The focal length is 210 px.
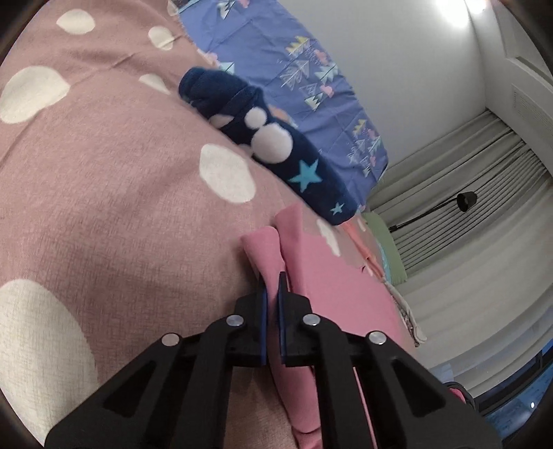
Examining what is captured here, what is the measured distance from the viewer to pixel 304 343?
7.0 cm

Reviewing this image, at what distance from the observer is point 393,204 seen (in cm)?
149.6

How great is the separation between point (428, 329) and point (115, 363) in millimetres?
1558

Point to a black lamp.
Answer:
(466, 200)

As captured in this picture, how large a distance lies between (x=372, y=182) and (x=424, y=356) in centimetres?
125.5

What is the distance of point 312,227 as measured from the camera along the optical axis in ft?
0.914

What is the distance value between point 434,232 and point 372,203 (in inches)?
23.15

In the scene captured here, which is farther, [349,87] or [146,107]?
[349,87]

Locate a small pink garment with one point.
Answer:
(331, 290)

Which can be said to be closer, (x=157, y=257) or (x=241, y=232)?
(x=157, y=257)

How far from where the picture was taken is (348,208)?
39.1 cm

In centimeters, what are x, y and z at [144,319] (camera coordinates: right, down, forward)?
(-5.3, 3.9, 7.0)

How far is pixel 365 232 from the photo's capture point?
0.909 m

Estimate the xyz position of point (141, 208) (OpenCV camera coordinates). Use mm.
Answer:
(-68, -8, 94)

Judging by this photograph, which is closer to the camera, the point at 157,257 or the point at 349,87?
the point at 157,257

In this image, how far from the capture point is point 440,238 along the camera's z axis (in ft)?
3.717

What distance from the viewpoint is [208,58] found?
1.332ft

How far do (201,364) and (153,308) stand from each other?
3.7cm

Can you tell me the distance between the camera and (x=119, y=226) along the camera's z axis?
0.080 meters
